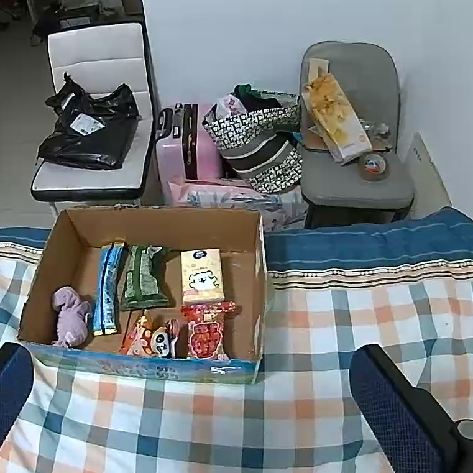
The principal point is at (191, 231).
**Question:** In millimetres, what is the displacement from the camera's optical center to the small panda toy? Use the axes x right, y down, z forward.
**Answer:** (-43, 149, 539)

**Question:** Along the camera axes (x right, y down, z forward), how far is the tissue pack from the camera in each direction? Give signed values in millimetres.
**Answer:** (25, 70, 601)

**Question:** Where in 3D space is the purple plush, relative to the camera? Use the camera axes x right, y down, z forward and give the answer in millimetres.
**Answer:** (-186, 131, 586)

